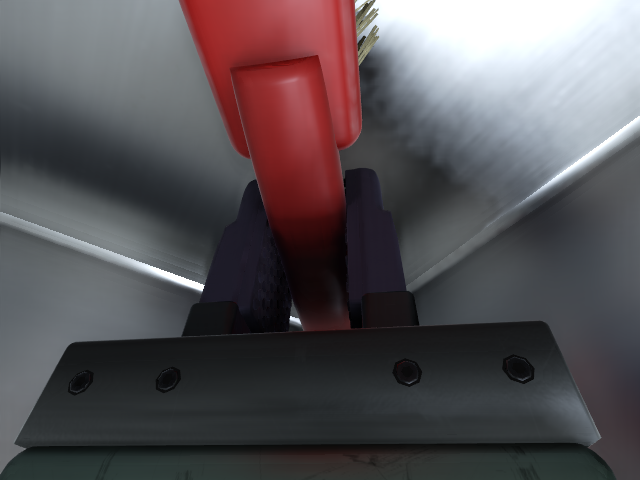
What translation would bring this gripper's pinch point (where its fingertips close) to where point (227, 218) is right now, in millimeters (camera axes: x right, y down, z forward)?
(-54, -4, 81)

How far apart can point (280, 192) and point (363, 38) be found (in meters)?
0.072

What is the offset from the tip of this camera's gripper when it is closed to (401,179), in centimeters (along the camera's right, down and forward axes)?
(4.4, -2.3, 5.7)

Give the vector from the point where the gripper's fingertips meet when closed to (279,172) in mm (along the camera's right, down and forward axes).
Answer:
(-9, -7, -44)

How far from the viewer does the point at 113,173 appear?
191 mm

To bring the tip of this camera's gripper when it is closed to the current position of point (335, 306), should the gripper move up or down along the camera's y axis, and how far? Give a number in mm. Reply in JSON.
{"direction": "down", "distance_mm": 32}

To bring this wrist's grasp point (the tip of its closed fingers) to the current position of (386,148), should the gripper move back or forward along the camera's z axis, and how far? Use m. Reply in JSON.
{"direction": "forward", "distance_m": 0.044}

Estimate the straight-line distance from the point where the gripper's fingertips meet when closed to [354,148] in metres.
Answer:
0.060

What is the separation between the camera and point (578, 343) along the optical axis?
15.4 centimetres

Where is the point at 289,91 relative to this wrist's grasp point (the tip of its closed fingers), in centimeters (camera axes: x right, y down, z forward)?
(-0.6, -2.1, -5.8)

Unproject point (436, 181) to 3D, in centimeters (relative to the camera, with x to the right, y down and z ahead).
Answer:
(6.2, -3.1, 18.8)

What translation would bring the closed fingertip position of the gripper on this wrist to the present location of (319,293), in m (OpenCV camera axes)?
(0.001, 0.027, -0.014)

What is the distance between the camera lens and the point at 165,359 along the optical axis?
69mm

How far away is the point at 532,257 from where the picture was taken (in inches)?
7.31

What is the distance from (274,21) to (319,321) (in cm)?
9.2

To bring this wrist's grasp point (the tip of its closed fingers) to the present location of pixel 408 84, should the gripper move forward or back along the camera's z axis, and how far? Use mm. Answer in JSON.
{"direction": "forward", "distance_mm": 21}

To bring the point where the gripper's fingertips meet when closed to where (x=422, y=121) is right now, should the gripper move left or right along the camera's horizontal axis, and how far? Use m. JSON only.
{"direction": "right", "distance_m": 0.048}

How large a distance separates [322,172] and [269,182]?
0.014 meters

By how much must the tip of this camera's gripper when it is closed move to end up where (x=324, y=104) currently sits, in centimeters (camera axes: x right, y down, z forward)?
(0.2, -2.1, -5.2)

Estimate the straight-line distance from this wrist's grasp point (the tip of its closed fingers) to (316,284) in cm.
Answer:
2.9
